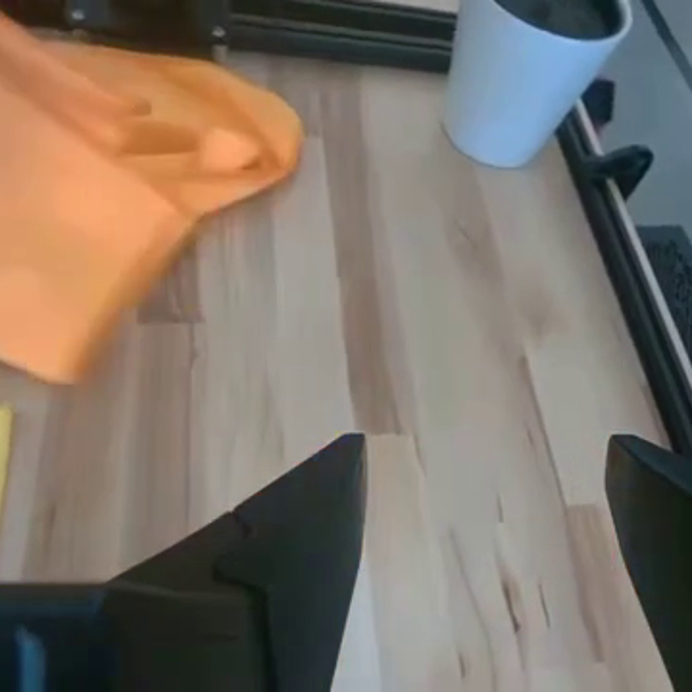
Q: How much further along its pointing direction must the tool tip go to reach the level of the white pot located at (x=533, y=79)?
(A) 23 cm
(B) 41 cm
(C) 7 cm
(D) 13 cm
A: B
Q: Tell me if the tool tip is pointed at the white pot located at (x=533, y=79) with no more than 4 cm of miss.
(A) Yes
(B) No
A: B
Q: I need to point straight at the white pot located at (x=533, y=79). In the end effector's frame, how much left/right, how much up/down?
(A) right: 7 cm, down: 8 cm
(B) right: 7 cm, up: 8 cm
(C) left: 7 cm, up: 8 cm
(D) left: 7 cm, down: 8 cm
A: B
